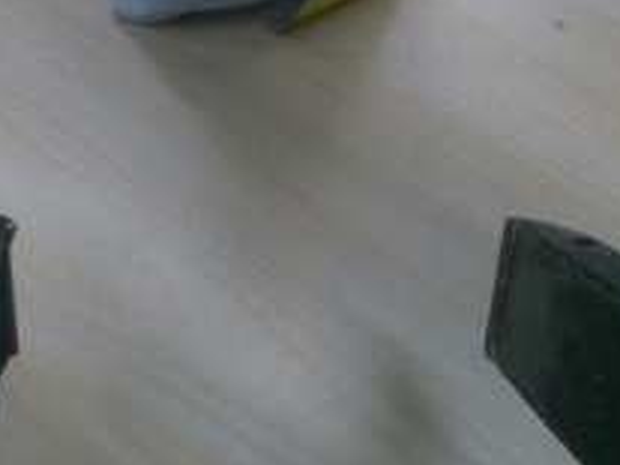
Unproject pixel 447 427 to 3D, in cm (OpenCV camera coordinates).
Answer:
(2.4, 3.6, 12.8)

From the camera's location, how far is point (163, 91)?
0.149m

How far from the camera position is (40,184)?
0.133 m

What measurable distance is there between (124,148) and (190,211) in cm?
2.2

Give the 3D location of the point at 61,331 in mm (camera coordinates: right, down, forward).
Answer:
(-48, 19, 121)

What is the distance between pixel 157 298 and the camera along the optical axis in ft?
0.418

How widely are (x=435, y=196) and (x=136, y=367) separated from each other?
0.242 feet

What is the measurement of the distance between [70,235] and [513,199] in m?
0.096

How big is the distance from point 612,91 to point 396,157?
58 mm

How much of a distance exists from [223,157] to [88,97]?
35 mm

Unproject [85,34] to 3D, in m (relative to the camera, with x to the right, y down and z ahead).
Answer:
(-0.055, -0.049, 0.152)

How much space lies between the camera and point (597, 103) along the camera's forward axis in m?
0.168

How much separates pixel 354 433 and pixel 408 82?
0.273 ft

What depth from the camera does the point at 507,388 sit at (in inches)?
5.25

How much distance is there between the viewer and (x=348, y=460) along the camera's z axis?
0.399 feet

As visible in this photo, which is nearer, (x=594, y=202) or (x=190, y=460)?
(x=190, y=460)

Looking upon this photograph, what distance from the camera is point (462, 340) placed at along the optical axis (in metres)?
0.136

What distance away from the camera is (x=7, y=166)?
5.25 inches

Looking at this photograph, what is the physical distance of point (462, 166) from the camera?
0.504 feet

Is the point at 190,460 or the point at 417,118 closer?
the point at 190,460
